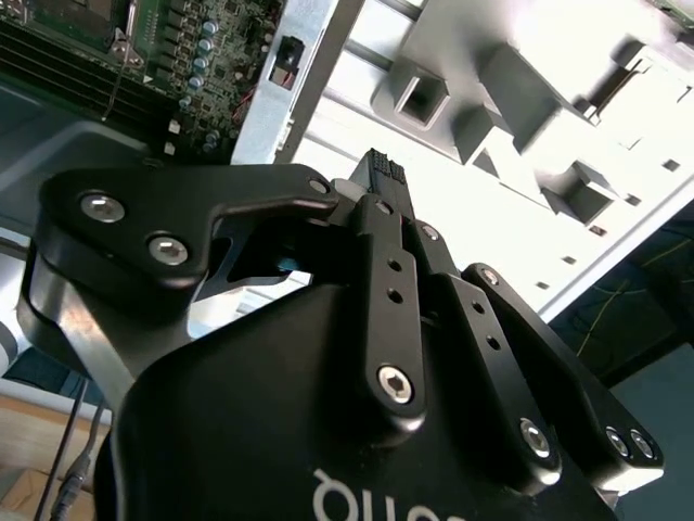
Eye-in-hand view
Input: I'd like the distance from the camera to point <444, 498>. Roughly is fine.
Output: The camera is 7 centimetres from point <444, 498>.
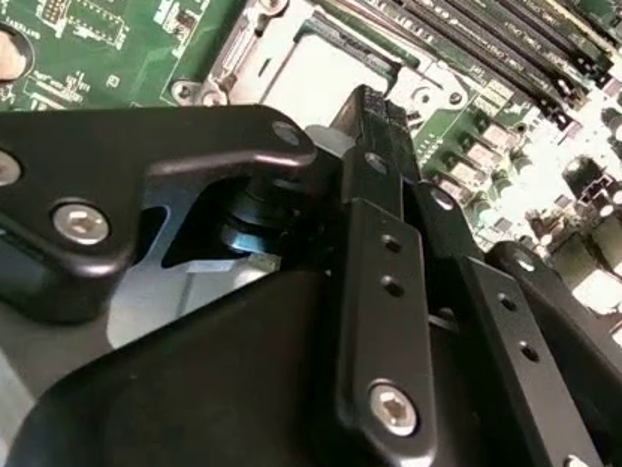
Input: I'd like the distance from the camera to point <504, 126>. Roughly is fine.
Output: The camera is 25 centimetres from point <504, 126>.
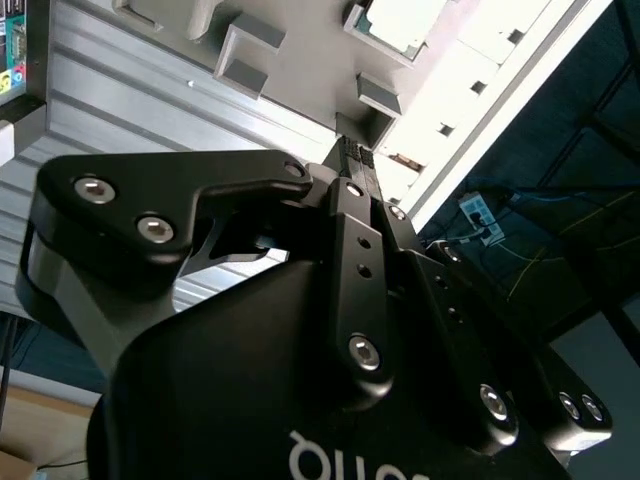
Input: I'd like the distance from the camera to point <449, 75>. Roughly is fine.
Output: The camera is 30 centimetres from point <449, 75>.
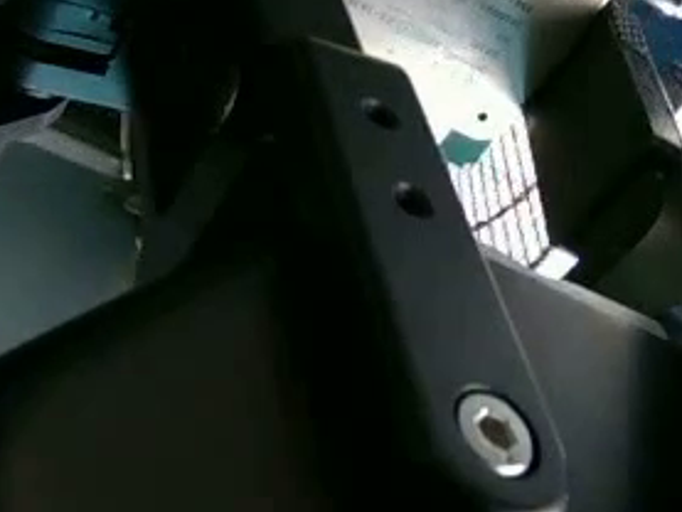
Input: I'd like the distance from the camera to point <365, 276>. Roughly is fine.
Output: The camera is 7 centimetres from point <365, 276>.
